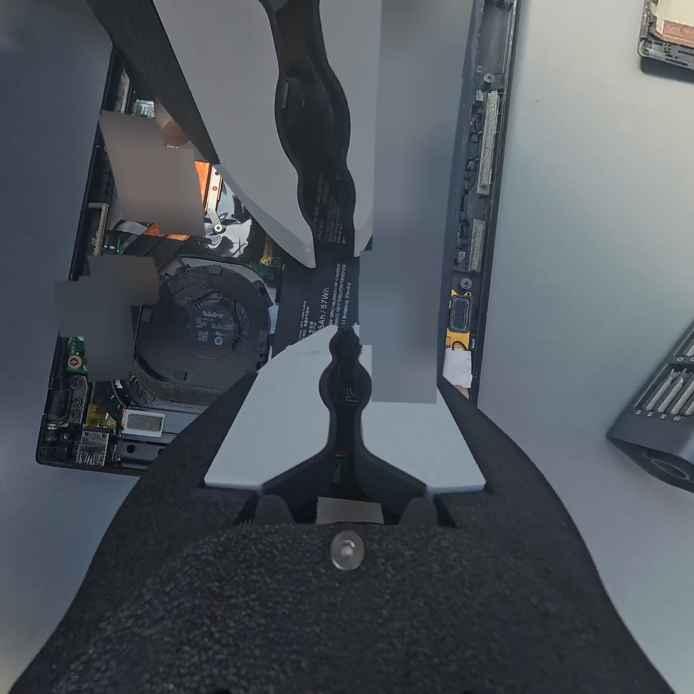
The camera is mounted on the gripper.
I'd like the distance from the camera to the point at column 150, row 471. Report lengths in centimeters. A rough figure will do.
Approximately 7 cm.
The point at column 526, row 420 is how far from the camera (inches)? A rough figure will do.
The camera is 6 in from the point at column 526, row 420.
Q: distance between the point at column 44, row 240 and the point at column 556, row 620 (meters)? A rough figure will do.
That's roughly 0.25 m.
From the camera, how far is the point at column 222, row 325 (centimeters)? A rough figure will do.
Close to 15 cm.
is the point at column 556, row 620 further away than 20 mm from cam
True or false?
true
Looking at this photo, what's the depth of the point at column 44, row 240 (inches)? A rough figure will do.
The depth is 6 in.
